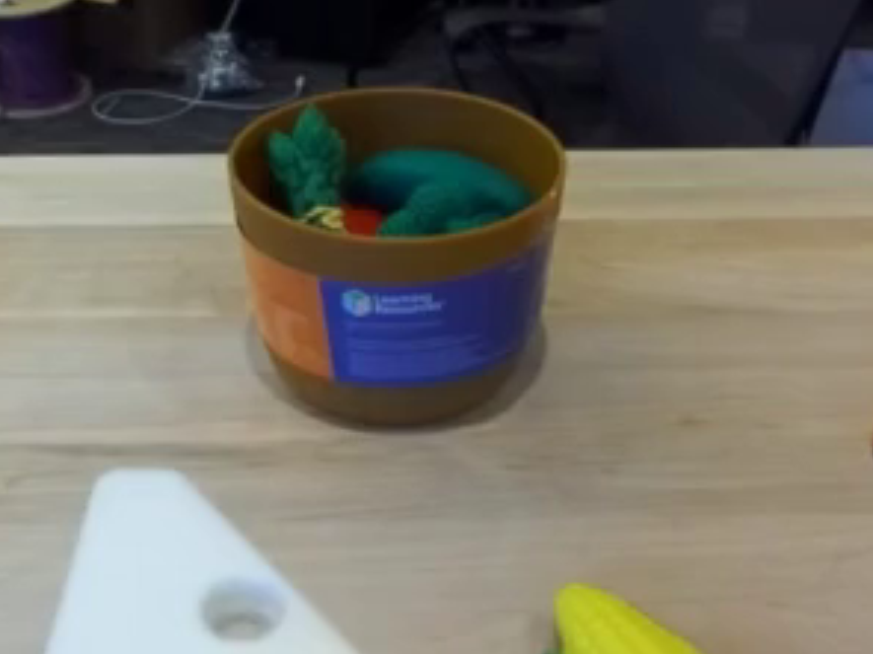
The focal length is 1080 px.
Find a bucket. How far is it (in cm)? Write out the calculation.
Position in the image: (398, 315)
Endpoints: (247, 257), (548, 257)
Apparent span = 548 − 247 = 301 px
True span ≈ 11.9 cm
Distance from the camera = focal length × true span ÷ apparent span = 1080 × 11.9 ÷ 301 = 42.7 cm
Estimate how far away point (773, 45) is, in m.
1.241
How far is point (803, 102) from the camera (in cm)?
118.7
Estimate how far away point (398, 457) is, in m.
0.438
